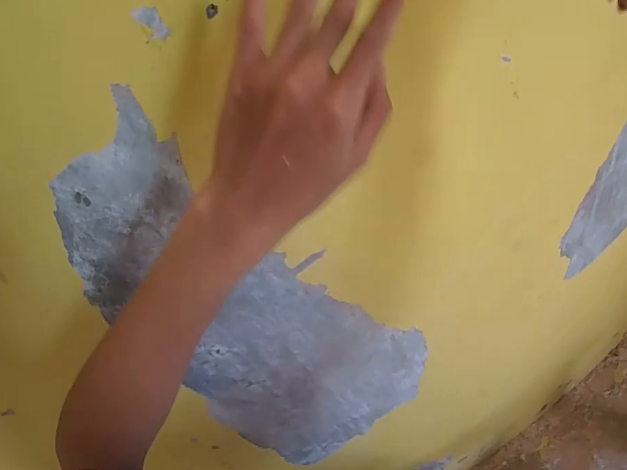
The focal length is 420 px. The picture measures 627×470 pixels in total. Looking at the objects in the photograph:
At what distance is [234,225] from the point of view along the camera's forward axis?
0.767ft

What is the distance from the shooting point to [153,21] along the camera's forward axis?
0.231 metres

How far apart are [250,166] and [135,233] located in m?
0.155

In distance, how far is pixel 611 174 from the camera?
567 mm

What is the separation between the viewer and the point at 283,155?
0.211 metres

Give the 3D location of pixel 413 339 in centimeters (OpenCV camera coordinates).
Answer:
(13.5, 14.9, 56.7)

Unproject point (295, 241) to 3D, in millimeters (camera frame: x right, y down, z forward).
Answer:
(-17, 6, 380)

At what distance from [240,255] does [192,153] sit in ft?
0.319

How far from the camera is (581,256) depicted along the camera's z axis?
26.48 inches

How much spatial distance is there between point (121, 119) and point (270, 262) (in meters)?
0.187

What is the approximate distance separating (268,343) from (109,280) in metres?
0.192

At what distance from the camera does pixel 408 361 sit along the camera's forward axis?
59.7 cm

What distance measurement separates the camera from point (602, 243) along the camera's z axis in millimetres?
690

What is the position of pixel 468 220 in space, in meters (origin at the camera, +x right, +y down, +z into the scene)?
(0.182, -0.015, 0.475)

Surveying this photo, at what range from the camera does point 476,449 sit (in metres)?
1.143

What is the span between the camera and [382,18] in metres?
0.202
